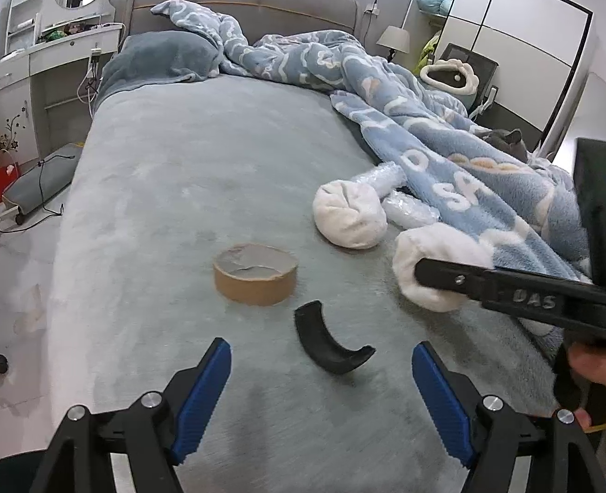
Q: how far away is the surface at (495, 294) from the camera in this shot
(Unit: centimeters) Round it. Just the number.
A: 11
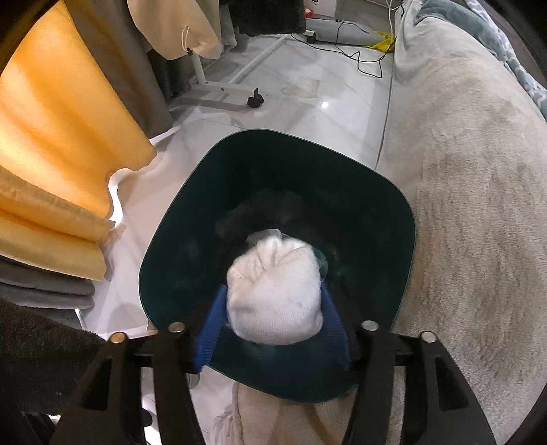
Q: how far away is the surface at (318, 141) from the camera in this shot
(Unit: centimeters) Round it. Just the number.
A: 53
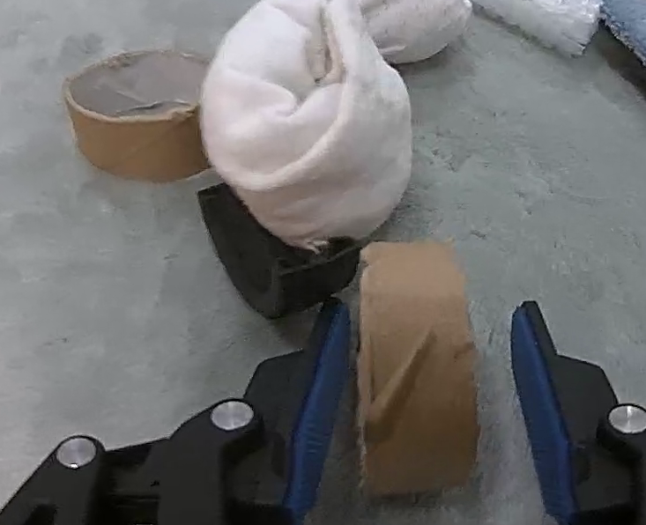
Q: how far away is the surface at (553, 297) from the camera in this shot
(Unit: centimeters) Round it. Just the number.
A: 15
